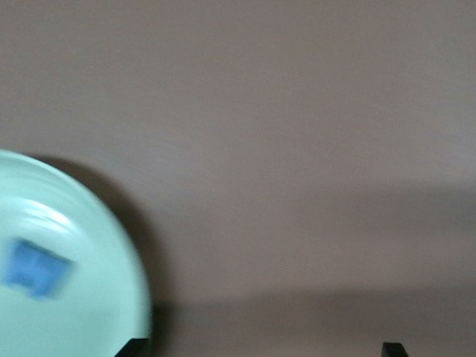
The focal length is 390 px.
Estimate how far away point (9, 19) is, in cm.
25.8
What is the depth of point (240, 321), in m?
0.265
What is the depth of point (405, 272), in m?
0.260
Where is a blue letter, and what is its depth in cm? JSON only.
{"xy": [36, 269], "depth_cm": 25.5}
